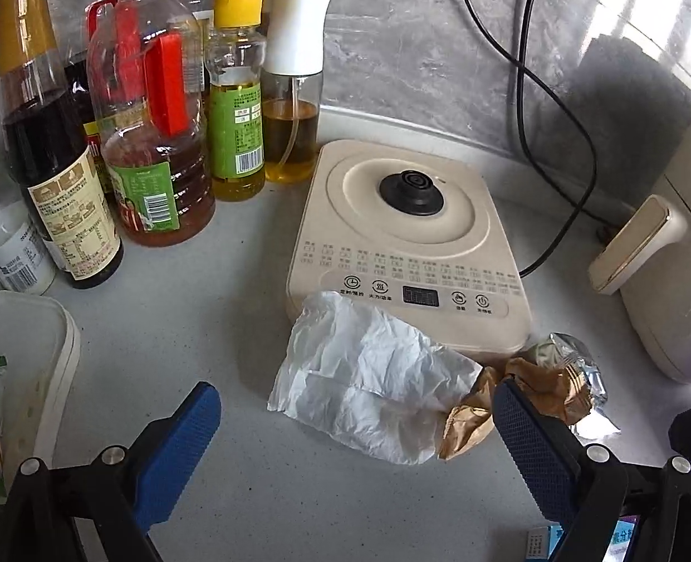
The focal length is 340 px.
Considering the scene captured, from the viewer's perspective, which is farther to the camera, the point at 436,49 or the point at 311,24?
the point at 436,49

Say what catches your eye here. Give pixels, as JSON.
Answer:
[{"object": "white tray", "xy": [15, 372]}]

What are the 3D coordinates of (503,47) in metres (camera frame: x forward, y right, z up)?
(0.241, 0.146, 0.221)

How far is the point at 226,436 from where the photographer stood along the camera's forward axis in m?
0.165

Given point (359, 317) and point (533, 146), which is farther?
point (533, 146)

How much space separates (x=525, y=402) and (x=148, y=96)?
24.2 centimetres

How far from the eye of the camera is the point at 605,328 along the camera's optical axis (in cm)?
25.4

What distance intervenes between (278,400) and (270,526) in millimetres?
68

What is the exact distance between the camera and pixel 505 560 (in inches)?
5.16

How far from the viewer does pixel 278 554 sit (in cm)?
12.8

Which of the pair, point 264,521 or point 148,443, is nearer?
point 148,443

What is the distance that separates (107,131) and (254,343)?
0.559 ft

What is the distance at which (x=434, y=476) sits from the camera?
16.5 cm

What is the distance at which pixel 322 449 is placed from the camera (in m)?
0.169

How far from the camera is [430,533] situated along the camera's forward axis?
0.143 meters

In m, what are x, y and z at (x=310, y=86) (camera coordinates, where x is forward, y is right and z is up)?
(0.252, -0.030, 0.163)

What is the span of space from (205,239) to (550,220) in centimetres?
36.7

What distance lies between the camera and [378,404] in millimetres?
171
